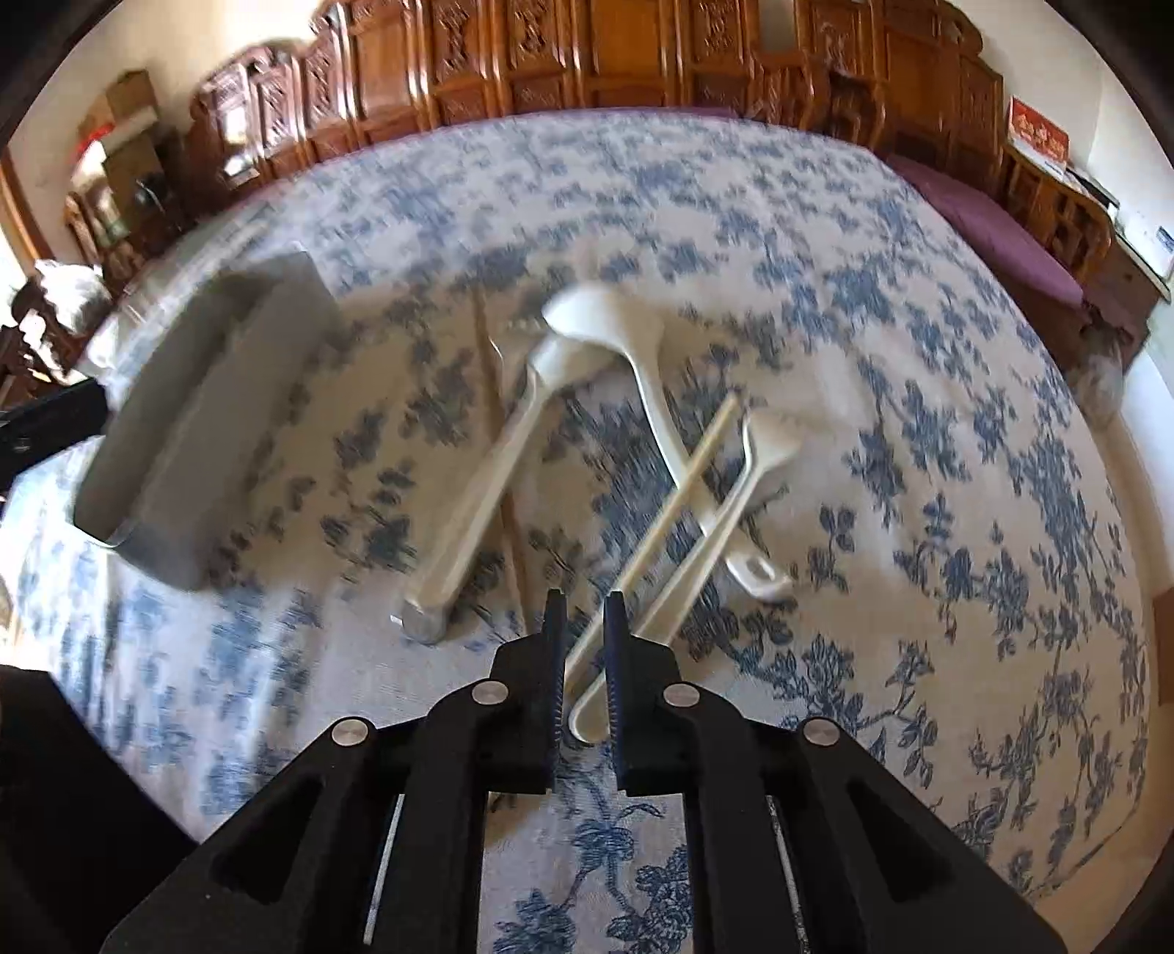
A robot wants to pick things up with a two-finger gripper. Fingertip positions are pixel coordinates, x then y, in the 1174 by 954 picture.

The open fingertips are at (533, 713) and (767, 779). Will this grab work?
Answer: No

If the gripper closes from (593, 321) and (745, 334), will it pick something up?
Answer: No

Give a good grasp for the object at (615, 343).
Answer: [[628, 464], [787, 506]]

